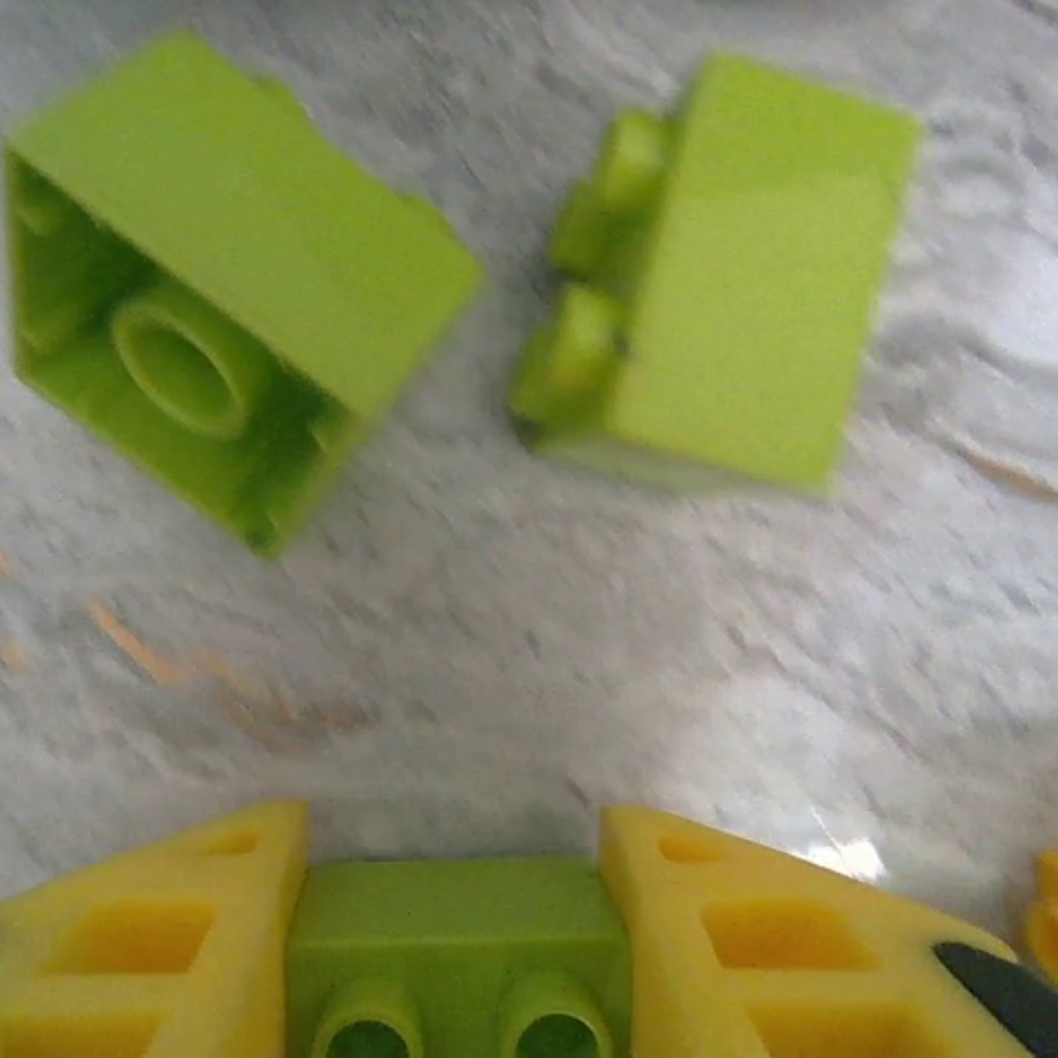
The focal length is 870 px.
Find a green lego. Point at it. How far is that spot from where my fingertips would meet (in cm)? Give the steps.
Where the fingertips would meet: at (457, 855), depth ≈ 9.3 cm
Green lego: at (230, 296), depth ≈ 6.0 cm
Forward = object depth - fingertip depth = 6.0 - 9.3 = -3.3 cm
Right of the fingertips ≈ -1.6 cm
Down from the fingertips ≈ -5.1 cm
Straight-line distance = √(forward² + right² + down²) = √((-3.3)² + (-1.6)² + (-5.1)²) = 6.3 cm
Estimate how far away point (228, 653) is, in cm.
9.5
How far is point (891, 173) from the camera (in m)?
0.069
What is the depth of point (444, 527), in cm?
9.7
